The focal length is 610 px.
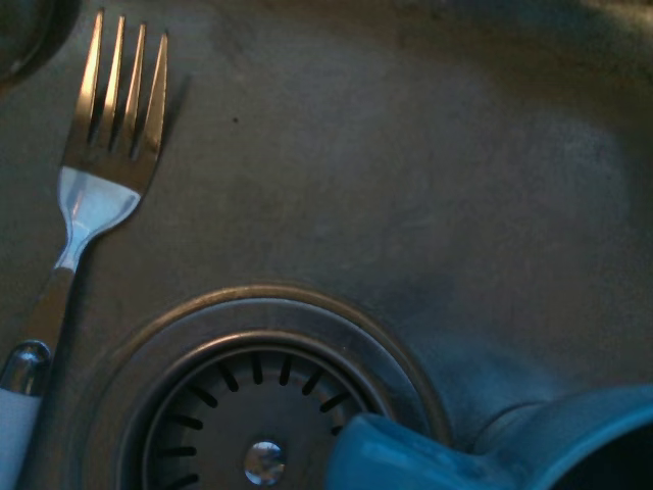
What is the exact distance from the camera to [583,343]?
20.0cm

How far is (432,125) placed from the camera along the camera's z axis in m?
0.203

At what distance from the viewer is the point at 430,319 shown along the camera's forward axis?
0.198 metres

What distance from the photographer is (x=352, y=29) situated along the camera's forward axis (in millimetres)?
204

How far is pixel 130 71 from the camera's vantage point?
0.199m

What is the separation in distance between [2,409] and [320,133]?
0.418 feet

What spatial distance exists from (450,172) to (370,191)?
0.027m

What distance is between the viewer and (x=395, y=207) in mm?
200

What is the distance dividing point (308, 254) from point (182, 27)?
0.085 metres

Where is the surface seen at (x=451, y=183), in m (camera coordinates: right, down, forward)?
(0.038, -0.022, 0.202)

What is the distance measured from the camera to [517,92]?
0.674ft

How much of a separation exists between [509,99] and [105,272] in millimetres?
143

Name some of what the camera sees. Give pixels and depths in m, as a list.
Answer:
- metal fork (97, 163): 0.194 m

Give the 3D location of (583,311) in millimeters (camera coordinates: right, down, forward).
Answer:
(81, 21, 201)

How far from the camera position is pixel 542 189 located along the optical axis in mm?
203
